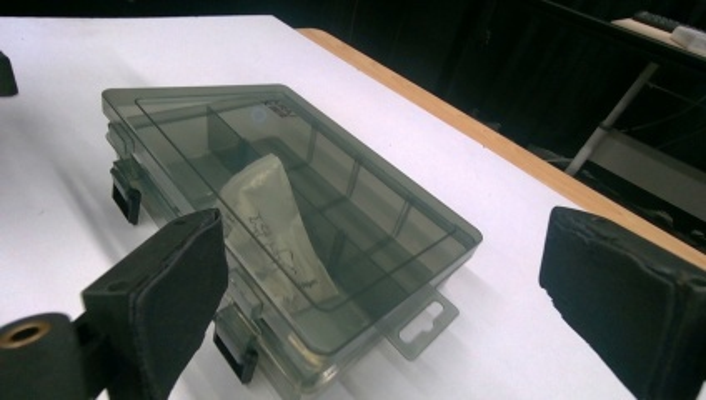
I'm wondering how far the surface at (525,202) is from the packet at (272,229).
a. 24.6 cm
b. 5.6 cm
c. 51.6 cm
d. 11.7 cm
a

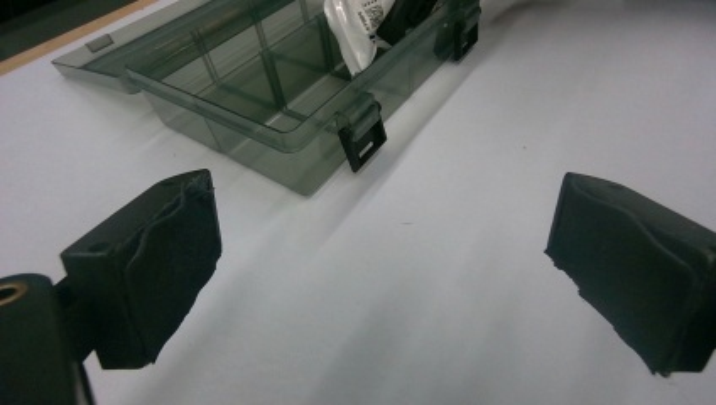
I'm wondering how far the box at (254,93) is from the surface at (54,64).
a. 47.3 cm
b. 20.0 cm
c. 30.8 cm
b

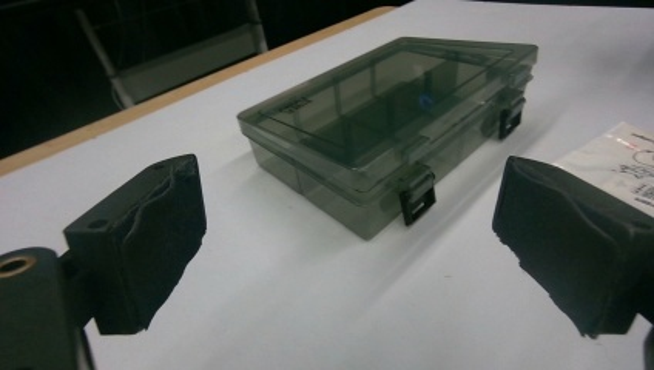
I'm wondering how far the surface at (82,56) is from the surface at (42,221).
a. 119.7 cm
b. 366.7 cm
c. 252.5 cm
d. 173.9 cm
d

